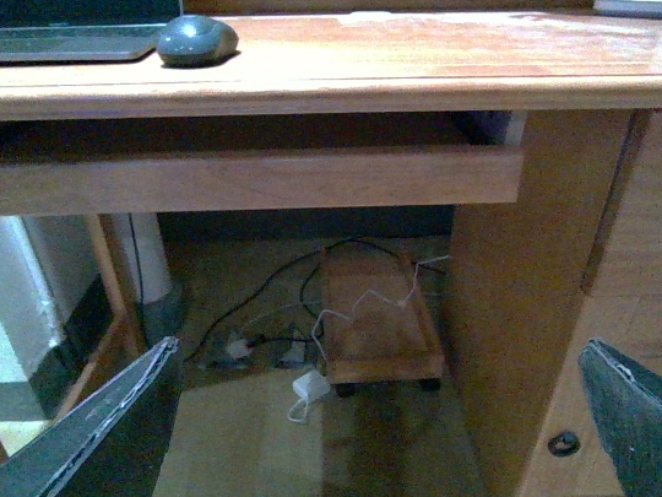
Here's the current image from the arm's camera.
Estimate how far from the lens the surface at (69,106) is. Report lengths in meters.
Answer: I'd say 0.362m.
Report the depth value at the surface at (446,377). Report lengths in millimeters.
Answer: About 1140mm from the camera.
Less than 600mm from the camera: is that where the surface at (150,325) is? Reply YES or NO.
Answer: NO
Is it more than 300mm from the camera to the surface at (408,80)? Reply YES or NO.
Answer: YES
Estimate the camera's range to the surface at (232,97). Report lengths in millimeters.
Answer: The surface at (232,97) sits about 364mm away.
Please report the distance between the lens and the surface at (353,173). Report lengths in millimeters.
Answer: Close to 396mm.
